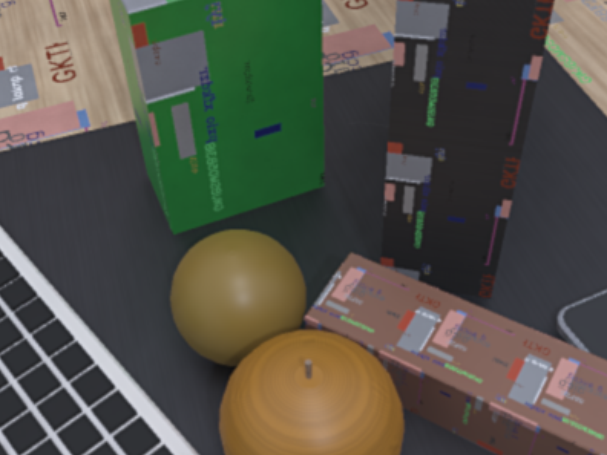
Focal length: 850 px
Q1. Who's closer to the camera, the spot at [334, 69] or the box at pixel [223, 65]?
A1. The box at pixel [223, 65].

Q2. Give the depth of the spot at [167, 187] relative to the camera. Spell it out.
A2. Forty-seven centimetres.

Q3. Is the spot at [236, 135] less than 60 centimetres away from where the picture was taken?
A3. Yep.

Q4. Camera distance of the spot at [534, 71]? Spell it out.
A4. Thirty-five centimetres.

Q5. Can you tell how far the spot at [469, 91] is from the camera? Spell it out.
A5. Thirty-six centimetres.

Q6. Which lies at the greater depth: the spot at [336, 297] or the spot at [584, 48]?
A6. The spot at [584, 48].

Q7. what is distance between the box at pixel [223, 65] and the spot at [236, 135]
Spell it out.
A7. Five centimetres.

